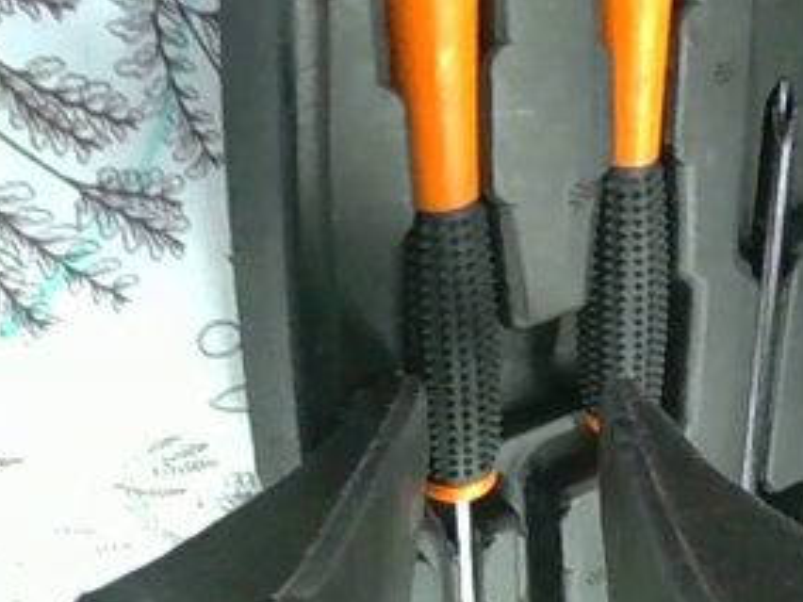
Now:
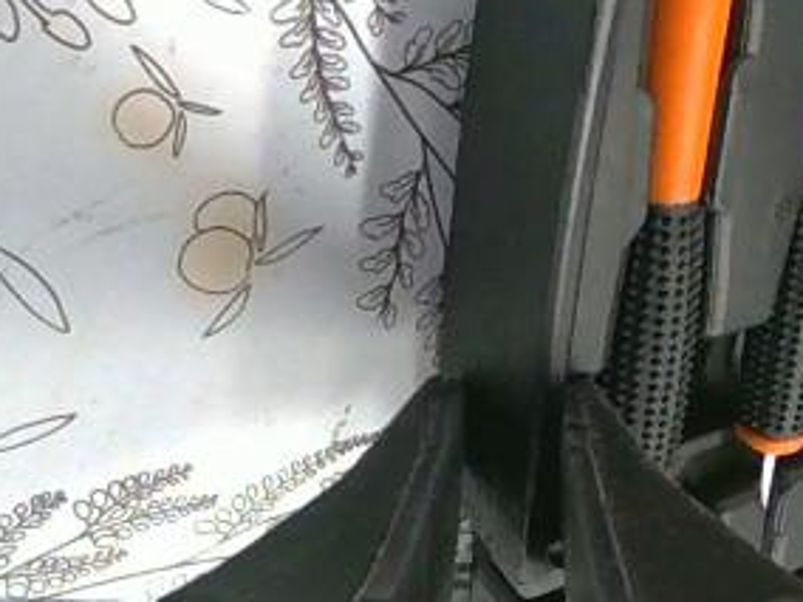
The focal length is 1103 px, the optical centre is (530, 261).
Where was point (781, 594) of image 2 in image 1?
on the gripper
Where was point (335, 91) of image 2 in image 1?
out of view
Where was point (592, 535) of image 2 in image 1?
on the gripper
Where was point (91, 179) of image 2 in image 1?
out of view
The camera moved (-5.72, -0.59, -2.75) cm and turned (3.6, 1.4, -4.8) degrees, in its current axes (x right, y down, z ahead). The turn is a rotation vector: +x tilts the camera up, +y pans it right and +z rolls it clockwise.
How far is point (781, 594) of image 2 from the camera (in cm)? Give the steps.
Same point in image 1: it moves with the camera, so can't triangulate
Depth: about 7.8 cm
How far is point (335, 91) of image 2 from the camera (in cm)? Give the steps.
Same point in image 1: out of view, so can't triangulate
Depth: about 13.4 cm
